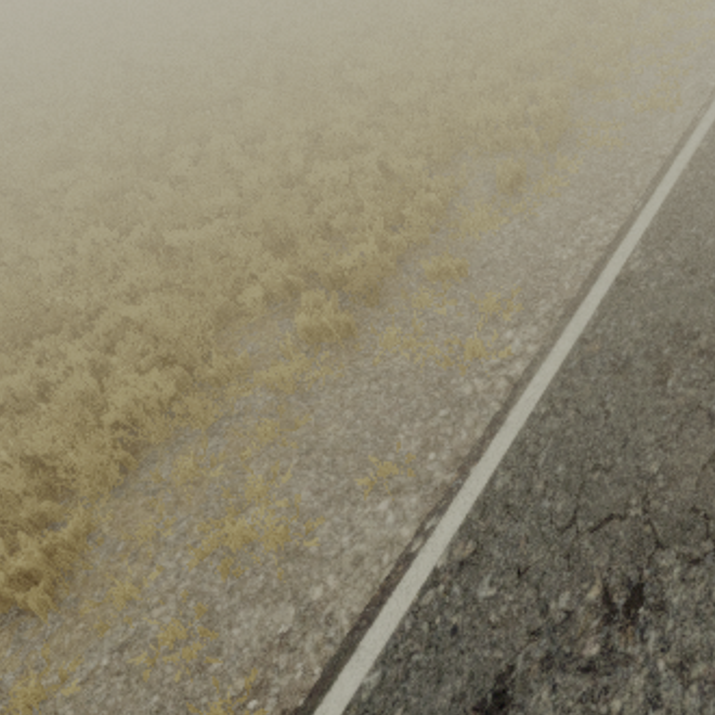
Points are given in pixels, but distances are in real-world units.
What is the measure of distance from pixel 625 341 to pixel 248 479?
3.64m

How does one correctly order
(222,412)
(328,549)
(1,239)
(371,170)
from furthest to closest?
(1,239) > (371,170) > (222,412) > (328,549)

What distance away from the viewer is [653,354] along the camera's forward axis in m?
5.95

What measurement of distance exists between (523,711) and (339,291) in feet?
16.7

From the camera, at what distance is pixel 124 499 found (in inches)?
268

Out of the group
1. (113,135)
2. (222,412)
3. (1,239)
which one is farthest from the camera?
(113,135)

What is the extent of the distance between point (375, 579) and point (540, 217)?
4952 millimetres

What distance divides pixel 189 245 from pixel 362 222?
2.61 m

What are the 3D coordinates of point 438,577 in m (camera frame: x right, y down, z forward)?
(0.61, 1.53, 5.11)

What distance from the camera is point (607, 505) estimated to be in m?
5.04

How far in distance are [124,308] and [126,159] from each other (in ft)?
14.7

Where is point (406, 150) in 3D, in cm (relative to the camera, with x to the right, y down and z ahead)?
(79, -325, 1047)

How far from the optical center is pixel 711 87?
9614 mm

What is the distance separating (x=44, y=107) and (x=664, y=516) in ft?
51.1

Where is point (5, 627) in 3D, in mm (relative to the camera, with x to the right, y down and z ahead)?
(-2693, 2051, 6143)

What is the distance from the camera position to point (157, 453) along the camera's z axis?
713 cm

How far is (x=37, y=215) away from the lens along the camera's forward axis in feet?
39.8

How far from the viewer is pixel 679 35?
37.5 feet

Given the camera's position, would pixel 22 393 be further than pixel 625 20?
No

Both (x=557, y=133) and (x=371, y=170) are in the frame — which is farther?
(x=371, y=170)

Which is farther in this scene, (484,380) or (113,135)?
(113,135)

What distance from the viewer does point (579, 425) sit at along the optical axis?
18.6 ft

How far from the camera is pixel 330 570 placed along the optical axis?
5.61 meters
